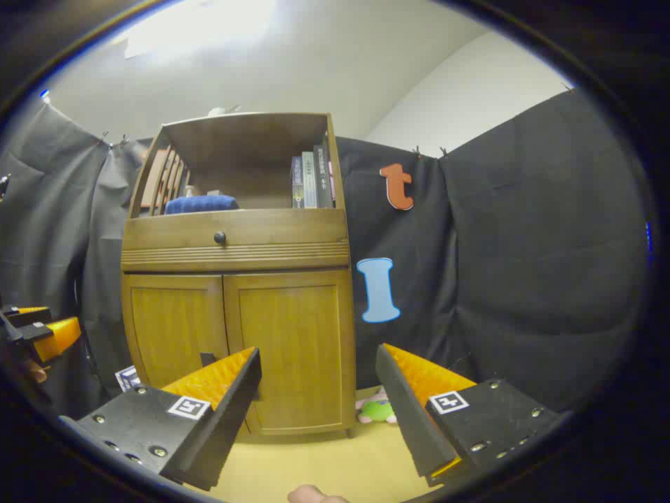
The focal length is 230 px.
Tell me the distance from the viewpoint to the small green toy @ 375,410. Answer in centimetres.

About 41.6 centimetres

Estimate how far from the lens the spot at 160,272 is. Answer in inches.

About 11.5 inches

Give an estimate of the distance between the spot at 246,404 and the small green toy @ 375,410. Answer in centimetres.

About 50.7 centimetres

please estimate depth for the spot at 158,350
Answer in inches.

About 10.5 inches

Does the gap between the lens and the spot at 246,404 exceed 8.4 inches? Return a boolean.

False

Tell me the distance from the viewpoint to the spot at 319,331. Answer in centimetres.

About 34.8 centimetres

